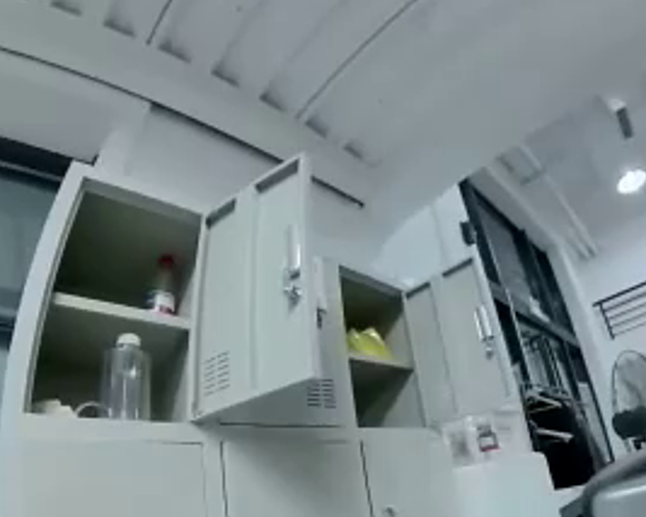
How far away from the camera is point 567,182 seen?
16.188 feet

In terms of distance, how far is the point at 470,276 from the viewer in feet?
3.052

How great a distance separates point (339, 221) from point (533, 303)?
10.282 feet

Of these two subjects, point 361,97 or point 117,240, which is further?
point 361,97

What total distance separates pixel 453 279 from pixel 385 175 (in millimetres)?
1129

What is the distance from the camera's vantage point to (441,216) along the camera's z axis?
2701mm

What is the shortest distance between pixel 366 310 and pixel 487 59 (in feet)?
4.234

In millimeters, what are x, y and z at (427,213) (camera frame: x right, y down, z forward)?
(705, -333, 2558)

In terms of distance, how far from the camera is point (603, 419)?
12.727 ft

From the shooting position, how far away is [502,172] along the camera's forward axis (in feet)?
15.287

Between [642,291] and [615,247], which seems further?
[615,247]

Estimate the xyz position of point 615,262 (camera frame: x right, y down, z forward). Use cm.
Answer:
(512.8, -26.8, 530.2)

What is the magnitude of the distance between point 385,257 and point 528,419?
4.770ft

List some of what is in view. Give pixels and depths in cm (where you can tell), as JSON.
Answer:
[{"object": "swung-out door", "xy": [274, 305], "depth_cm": 55.8}, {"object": "clear bottle", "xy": [124, 375]}]

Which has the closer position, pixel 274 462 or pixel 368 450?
pixel 274 462

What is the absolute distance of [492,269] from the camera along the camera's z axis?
3.553m

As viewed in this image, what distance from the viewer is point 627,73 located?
1.208m

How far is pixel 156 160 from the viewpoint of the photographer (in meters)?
1.431
